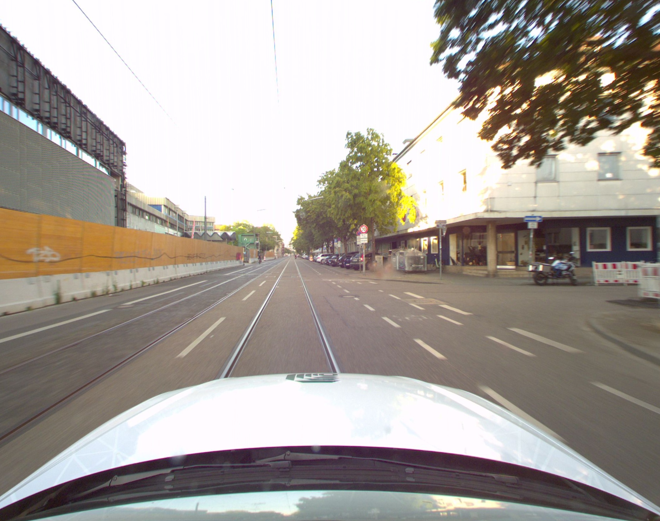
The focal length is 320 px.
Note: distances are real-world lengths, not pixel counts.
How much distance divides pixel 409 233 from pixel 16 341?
27.5 meters

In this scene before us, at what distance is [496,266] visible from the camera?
69.5ft

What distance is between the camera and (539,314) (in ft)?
27.0

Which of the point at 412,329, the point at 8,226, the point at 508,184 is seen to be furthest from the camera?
the point at 508,184

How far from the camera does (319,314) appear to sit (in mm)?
8109

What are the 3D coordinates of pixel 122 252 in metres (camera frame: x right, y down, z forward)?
(-9.99, -0.35, 14.45)

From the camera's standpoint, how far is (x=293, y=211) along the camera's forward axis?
3932 centimetres

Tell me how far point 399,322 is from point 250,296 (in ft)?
20.8

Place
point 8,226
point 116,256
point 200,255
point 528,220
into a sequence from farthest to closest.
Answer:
point 200,255
point 528,220
point 116,256
point 8,226

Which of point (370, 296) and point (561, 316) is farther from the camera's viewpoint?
point (370, 296)

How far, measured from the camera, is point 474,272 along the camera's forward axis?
2013 cm

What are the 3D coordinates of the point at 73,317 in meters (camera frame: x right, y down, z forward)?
(-6.85, 1.50, 7.97)

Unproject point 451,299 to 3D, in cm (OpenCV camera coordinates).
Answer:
(384, 124, 1058)

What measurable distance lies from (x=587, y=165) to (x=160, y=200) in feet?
261

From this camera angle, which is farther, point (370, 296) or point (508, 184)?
point (508, 184)

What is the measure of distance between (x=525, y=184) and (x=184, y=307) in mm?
18429

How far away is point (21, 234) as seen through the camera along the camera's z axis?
8935mm

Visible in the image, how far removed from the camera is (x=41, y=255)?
9.75 m

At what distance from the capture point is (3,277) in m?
8.38

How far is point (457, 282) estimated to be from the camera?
17092mm

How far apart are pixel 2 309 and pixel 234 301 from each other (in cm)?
629

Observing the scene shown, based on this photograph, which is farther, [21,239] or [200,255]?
[200,255]

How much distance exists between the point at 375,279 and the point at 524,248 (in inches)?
370
